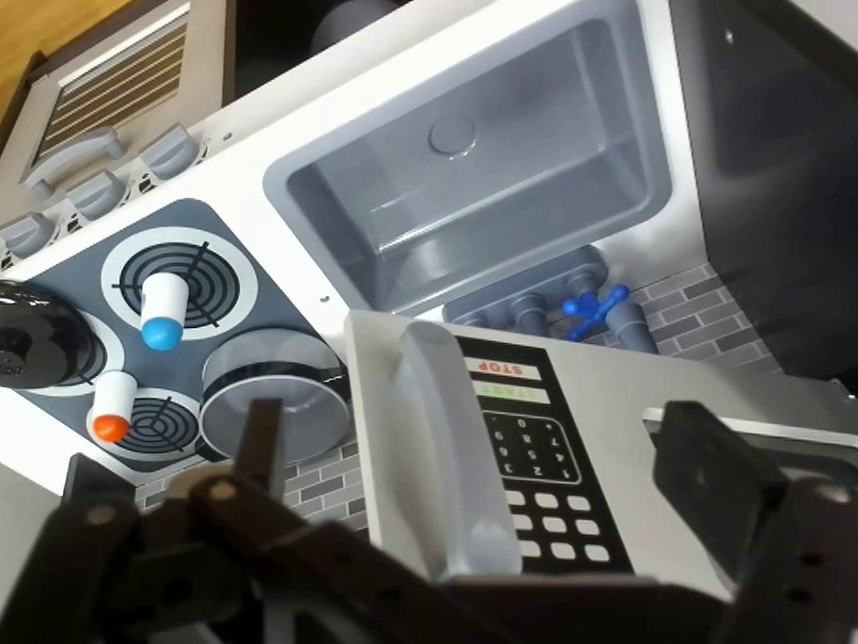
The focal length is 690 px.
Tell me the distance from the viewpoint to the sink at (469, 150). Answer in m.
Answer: 0.546m
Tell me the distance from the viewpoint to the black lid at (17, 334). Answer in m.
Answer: 0.539m
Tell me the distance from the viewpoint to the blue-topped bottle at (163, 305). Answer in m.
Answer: 0.506m
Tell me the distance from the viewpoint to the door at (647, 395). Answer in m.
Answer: 0.302m
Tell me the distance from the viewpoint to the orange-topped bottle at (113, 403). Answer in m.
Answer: 0.582m
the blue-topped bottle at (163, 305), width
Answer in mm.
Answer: 33mm
